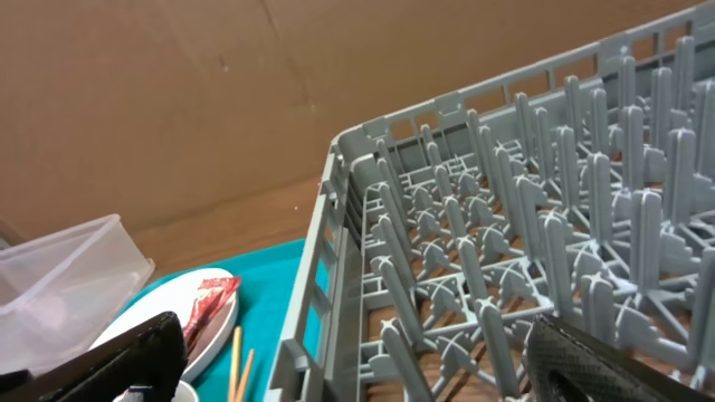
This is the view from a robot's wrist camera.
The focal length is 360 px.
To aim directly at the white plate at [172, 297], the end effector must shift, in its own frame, down.
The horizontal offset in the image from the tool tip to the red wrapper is 14.8 centimetres left.
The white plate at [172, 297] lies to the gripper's left.
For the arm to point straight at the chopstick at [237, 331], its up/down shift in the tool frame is 19.7 centimetres down.
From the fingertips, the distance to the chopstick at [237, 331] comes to 30.4 centimetres.
